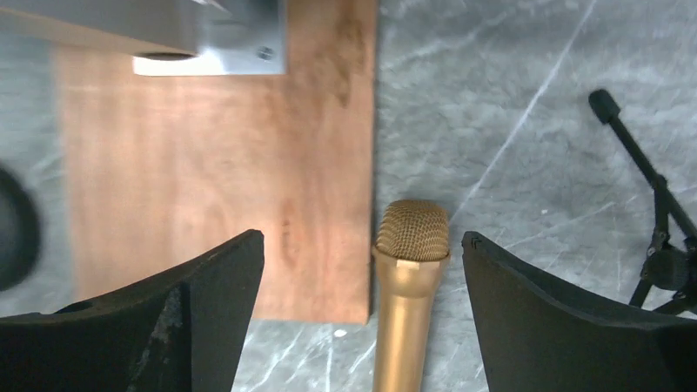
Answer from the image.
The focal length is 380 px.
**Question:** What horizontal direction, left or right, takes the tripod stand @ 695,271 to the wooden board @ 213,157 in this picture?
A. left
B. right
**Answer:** A

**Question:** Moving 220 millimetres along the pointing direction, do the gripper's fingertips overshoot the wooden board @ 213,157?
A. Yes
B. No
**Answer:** A

